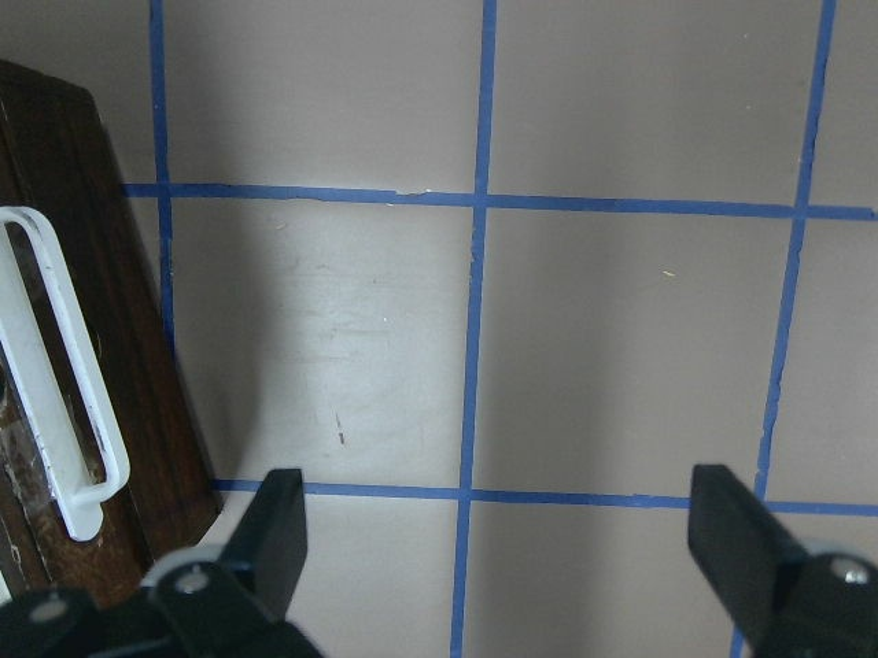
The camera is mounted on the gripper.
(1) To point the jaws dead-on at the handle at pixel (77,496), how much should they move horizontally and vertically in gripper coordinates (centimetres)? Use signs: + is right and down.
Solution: [-21.1, 8.7]
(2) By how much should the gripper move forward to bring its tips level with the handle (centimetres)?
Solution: 15.9
